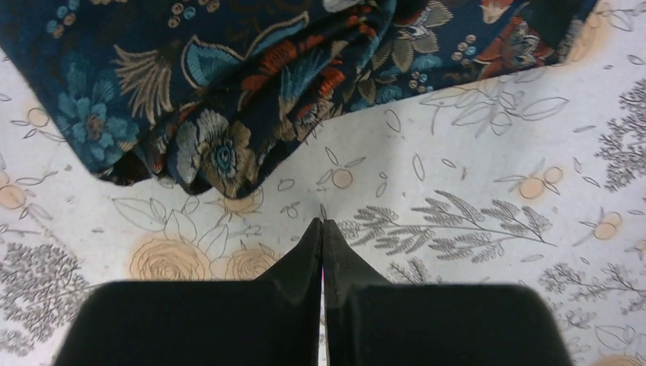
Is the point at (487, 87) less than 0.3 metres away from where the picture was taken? yes
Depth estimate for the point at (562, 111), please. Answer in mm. Roughly 142 millimetres from the viewpoint.
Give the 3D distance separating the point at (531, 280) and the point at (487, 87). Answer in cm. They're about 10.4 centimetres apart.
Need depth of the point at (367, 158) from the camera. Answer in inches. Depth: 5.8 inches.
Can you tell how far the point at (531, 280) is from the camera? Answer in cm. 17.0 centimetres or so.
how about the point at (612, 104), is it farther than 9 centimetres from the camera yes
